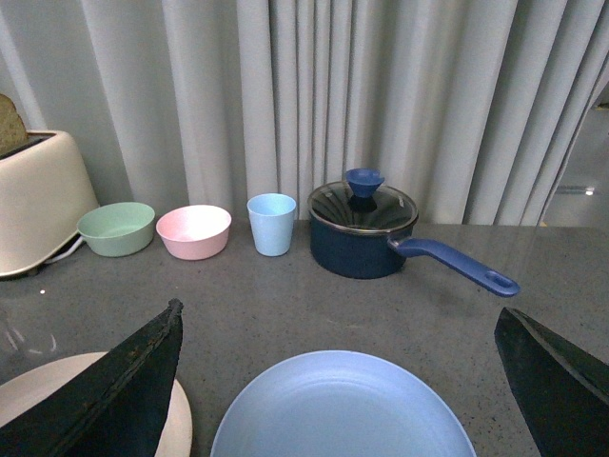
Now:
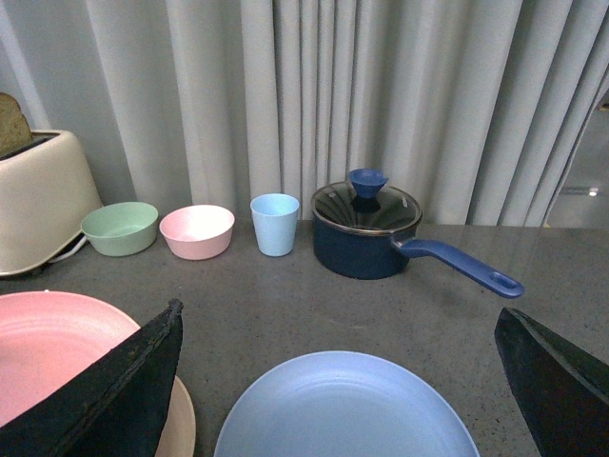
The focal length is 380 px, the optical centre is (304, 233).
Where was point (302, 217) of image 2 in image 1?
[299, 217]
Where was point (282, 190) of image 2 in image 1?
[279, 190]
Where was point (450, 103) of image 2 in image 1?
[446, 102]
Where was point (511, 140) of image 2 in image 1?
[507, 139]
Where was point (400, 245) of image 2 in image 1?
[396, 244]
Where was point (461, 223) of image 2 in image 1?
[458, 222]
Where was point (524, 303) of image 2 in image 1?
[521, 301]
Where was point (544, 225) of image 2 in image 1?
[541, 224]
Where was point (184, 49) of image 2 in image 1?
[180, 50]
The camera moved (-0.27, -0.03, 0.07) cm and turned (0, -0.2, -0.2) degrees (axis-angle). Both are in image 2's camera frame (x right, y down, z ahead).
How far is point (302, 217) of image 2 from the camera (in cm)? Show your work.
In image 1: (299, 217)
Lens distortion: small
Without the rotation = (299, 217) rotated by (0, 0.2, 0.2) degrees = (300, 217)
Disparity in x = 300 - 302 = -2 px, too small to triangulate
Depth by eye ≈ 71.2 cm
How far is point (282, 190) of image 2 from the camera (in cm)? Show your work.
In image 1: (279, 190)
Lens distortion: small
Without the rotation = (279, 190) rotated by (0, 0.2, 0.2) degrees = (280, 190)
Disparity in x = 280 - 282 = -2 px, too small to triangulate
Depth by eye ≈ 69.1 cm
